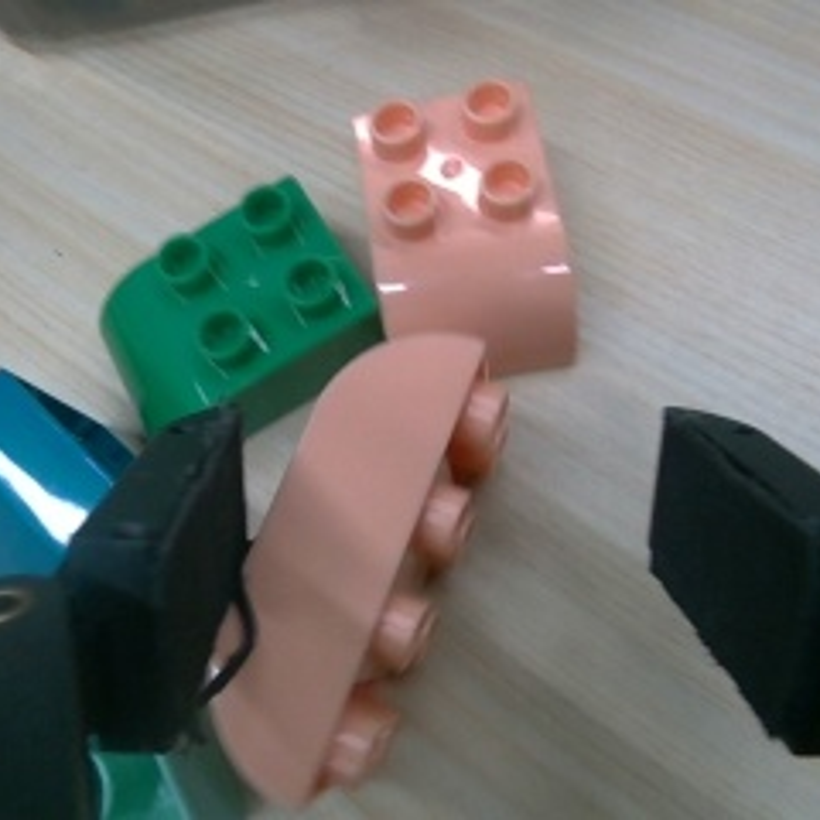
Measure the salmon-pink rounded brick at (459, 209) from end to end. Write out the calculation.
True size ≈ 4.8 cm
Endpoints: (438, 101), (492, 369)
Size in pixels = √((492 − 438)² + (369 − 101)²) = 273 px
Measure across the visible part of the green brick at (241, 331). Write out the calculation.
True size ≈ 3.4 cm
Endpoints: (183, 234), (287, 407)
Size in pixels = √((287 − 183)² + (407 − 234)²) = 202 px
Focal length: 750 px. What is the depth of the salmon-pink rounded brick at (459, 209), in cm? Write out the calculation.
Distance = focal length × true size / size in pixels = 750 × 4.8 / 273 = 13.2 cm
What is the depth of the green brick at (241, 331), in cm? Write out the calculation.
Distance = focal length × true size / size in pixels = 750 × 3.4 / 202 = 12.6 cm
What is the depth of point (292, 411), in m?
0.134
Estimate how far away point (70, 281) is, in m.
0.155
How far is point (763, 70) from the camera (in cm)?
14.5
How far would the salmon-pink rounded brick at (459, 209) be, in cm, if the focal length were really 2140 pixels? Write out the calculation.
Distance = focal length × true size / size in pixels = 2140 × 4.8 / 273 = 37.6 cm
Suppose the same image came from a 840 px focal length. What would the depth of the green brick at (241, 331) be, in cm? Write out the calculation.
Distance = focal length × true size / size in pixels = 840 × 3.4 / 202 = 14.1 cm
